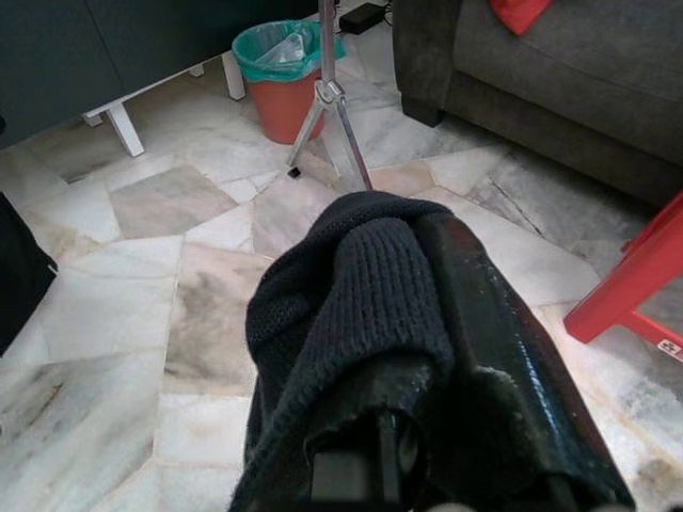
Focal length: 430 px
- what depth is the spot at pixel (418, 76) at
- around 118.8 cm
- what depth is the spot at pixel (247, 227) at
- around 104.6 cm
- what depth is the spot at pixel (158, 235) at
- around 103.7 cm
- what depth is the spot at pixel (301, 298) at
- around 9.2 cm
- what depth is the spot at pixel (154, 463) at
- around 71.7 cm
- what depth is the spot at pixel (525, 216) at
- around 105.5 cm
